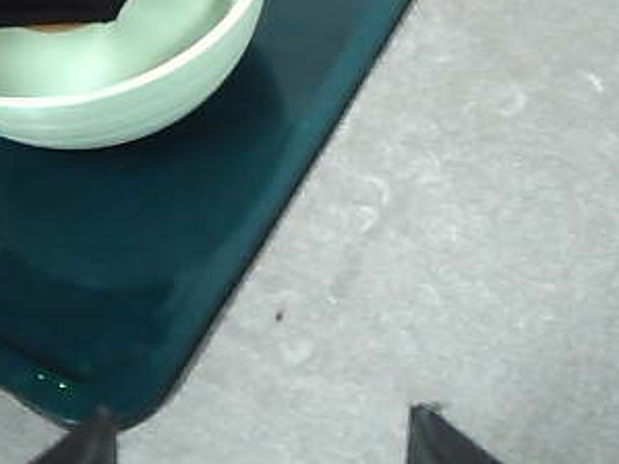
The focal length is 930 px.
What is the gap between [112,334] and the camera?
0.295 m

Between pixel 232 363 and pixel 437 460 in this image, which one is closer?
pixel 437 460

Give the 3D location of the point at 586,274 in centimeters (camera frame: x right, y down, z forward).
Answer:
(8.8, 1.3, 30.6)

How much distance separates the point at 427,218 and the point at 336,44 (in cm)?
8.1

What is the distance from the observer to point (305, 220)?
1.047 ft

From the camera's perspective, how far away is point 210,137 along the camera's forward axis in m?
0.334

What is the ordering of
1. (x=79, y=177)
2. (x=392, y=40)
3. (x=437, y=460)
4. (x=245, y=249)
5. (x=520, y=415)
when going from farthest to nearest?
(x=392, y=40)
(x=79, y=177)
(x=245, y=249)
(x=520, y=415)
(x=437, y=460)

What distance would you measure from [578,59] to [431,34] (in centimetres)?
5.4

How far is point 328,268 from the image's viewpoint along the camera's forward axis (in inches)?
12.18

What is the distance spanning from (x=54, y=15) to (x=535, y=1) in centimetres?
18.7

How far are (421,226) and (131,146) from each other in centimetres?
10.7

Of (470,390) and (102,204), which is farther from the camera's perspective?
(102,204)

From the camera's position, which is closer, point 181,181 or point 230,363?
point 230,363

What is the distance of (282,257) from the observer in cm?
31.2

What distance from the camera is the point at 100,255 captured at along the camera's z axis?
311mm

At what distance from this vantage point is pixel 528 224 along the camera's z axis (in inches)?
12.41

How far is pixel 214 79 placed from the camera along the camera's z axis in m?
0.298

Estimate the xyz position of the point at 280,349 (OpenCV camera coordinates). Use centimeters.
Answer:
(-0.9, 3.7, 29.6)

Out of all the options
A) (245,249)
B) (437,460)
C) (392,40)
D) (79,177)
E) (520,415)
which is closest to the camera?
(437,460)

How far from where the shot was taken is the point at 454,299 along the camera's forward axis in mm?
303

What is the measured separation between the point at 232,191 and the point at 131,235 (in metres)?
0.038

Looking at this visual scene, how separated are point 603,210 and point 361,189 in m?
0.080

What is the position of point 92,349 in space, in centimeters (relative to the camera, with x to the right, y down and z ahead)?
(-6.9, 3.7, 29.3)
